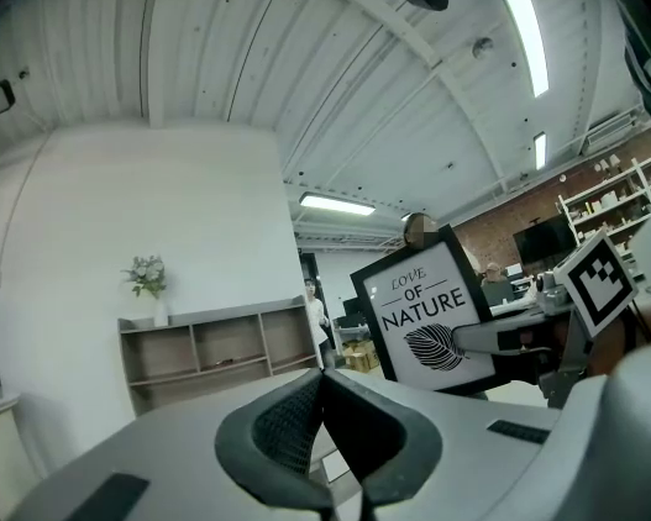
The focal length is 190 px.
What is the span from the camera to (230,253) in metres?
1.19

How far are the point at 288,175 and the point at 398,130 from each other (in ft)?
5.53

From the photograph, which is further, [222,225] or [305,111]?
[305,111]

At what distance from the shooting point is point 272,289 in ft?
4.20

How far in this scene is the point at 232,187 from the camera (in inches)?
53.41

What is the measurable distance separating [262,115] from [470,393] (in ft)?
7.83

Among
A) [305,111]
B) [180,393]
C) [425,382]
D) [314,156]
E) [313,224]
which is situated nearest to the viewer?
[425,382]

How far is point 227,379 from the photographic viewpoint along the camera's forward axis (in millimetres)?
905

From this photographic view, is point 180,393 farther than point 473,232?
No

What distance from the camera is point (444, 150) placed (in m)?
2.71

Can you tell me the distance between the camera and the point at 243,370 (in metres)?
0.97

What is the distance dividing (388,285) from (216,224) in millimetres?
1318

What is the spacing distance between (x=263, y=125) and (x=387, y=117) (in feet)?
4.89

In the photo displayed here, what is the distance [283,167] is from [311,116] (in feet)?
2.68

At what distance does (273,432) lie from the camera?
0.06m

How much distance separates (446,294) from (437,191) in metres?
4.93

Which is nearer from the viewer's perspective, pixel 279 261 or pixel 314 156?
pixel 279 261

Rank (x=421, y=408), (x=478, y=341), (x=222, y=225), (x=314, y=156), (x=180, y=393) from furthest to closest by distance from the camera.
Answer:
(x=314, y=156)
(x=222, y=225)
(x=180, y=393)
(x=478, y=341)
(x=421, y=408)

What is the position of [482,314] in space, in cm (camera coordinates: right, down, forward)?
(17.8, 5.6, 16.9)

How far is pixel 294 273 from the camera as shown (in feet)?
4.67

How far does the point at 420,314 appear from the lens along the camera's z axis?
20.7 cm

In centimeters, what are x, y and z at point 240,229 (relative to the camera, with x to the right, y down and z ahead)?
(-61.8, -23.8, 128.7)

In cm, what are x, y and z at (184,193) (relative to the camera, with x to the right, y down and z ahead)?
(-100.5, -50.9, 112.9)
